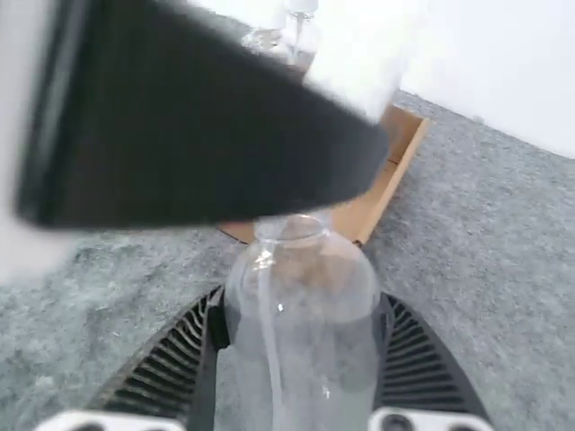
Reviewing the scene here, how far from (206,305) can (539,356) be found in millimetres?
211

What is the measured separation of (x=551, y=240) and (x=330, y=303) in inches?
10.06

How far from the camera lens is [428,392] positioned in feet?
0.273

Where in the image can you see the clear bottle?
[301, 358]

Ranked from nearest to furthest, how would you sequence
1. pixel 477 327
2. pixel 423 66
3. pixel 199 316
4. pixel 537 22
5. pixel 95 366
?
pixel 199 316, pixel 95 366, pixel 477 327, pixel 537 22, pixel 423 66

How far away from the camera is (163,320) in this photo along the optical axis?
8.57 inches

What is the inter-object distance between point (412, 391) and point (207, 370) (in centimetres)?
4.7

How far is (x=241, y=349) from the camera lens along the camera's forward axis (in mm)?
118

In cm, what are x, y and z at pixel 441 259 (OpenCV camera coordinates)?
(9.7, 2.9, 27.0)

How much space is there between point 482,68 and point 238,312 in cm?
47.1

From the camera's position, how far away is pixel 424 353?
0.095 metres

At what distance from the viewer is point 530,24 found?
1.391 feet

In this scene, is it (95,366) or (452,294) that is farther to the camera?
(452,294)

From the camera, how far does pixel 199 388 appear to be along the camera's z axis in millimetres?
87

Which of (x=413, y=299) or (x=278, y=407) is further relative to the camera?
(x=413, y=299)

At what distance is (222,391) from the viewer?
0.657 ft

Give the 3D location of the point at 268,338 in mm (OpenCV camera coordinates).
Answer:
(-7, 34, 112)

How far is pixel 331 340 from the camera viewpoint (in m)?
0.110
